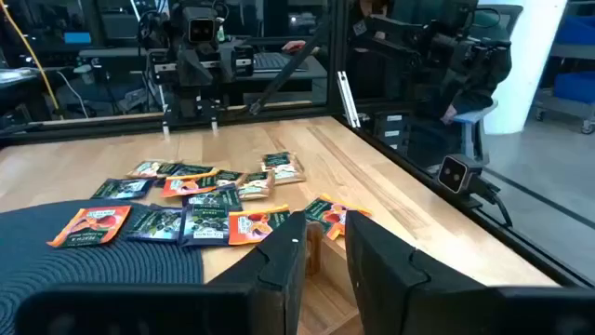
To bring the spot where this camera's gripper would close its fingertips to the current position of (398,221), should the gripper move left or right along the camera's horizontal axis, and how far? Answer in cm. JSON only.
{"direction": "right", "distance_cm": 11.6}

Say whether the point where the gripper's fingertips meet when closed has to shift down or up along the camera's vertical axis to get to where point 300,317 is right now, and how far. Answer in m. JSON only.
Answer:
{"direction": "down", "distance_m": 0.109}

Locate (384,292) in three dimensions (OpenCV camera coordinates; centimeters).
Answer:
(1.9, 2.8, 7.0)

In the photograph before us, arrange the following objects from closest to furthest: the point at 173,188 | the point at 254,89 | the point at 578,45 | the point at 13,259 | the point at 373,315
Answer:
the point at 373,315, the point at 13,259, the point at 173,188, the point at 254,89, the point at 578,45

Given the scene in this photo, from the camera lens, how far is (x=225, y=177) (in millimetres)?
478

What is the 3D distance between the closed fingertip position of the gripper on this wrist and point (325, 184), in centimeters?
36.3

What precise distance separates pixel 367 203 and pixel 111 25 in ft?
3.420

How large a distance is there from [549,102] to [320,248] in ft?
12.850

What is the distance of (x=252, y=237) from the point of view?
0.347 metres

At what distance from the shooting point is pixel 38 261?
0.317 meters

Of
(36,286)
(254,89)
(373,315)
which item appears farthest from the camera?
(254,89)

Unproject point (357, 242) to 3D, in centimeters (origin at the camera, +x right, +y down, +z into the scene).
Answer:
(1.7, 2.1, 8.9)

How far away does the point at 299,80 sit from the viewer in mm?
1024

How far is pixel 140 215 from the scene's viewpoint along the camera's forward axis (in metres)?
0.386

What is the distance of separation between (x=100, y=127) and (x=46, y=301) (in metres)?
0.762

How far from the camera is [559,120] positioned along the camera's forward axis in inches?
128.64

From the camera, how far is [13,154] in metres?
0.569

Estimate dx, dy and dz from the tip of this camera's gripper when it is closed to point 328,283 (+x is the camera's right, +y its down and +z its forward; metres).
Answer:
(0.018, 0.092, 0.186)

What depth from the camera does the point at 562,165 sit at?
2310 mm

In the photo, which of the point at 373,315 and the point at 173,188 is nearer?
the point at 373,315

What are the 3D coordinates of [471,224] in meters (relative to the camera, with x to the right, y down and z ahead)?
(0.219, 0.070, 0.382)

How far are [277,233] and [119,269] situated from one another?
0.989 feet

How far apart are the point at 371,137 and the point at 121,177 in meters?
0.481

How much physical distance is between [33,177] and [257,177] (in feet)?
1.216

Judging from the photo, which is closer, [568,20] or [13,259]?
[13,259]

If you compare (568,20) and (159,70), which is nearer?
(159,70)

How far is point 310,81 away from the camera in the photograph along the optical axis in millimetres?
1023
